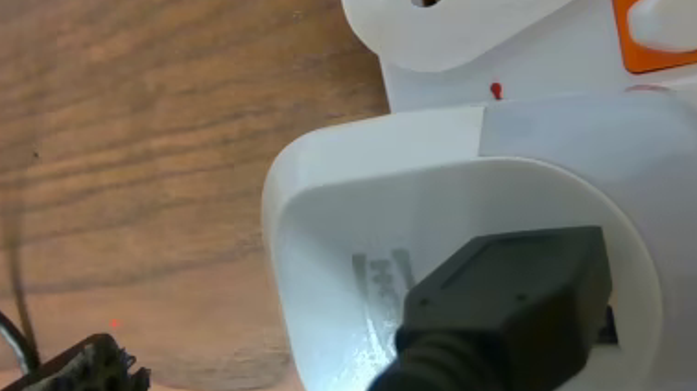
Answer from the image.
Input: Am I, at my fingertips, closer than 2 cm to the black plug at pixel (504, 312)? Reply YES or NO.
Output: NO
